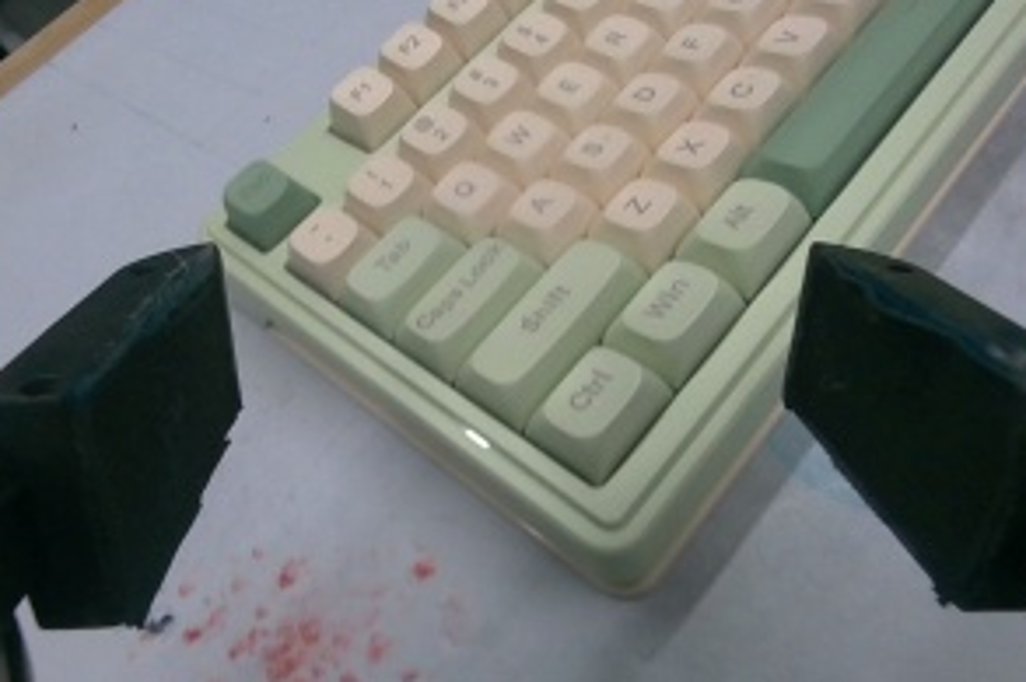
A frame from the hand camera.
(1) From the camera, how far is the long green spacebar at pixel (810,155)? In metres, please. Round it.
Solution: I'd say 0.15 m.
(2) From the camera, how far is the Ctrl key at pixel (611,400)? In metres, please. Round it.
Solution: I'd say 0.13 m.
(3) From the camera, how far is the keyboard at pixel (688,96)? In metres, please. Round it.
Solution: I'd say 0.17 m.
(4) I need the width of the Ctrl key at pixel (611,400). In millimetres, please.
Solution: It's about 16 mm across.
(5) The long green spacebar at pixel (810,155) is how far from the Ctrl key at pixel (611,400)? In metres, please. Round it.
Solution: That's roughly 0.07 m.
